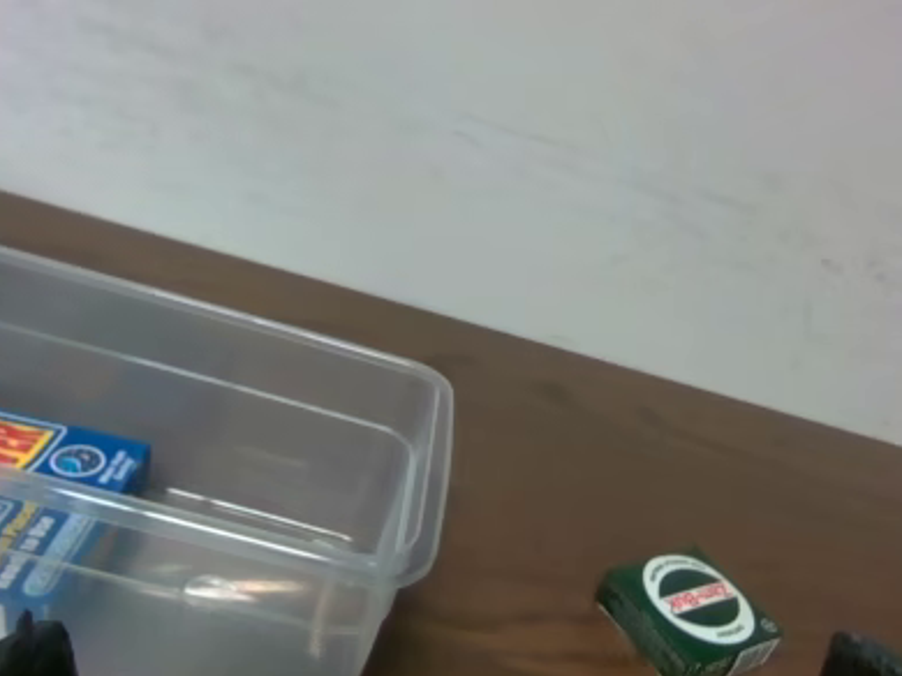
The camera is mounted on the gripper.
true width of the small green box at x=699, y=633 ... 6 cm
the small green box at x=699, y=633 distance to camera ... 34 cm
